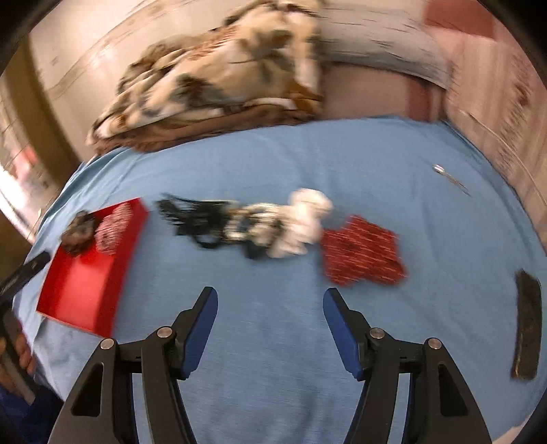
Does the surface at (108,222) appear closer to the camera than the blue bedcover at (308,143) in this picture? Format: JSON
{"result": true}
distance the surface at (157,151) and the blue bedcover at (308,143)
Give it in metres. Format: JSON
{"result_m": 0.43}
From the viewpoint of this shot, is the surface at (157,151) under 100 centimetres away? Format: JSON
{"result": true}
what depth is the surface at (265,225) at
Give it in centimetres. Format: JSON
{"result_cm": 23}
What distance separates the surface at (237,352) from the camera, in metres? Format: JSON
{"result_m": 0.18}
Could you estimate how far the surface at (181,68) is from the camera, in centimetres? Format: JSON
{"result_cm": 37}
